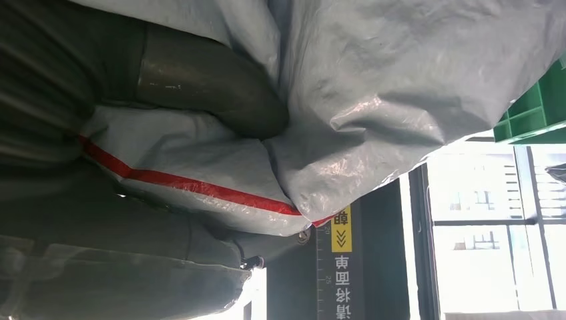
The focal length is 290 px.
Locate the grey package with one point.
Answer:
(374, 93)

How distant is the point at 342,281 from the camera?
0.949 feet

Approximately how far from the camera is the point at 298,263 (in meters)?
0.287

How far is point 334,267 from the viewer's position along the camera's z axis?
0.953 ft

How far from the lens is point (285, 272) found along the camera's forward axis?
285 mm

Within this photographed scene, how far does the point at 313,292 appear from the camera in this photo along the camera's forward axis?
11.15 inches
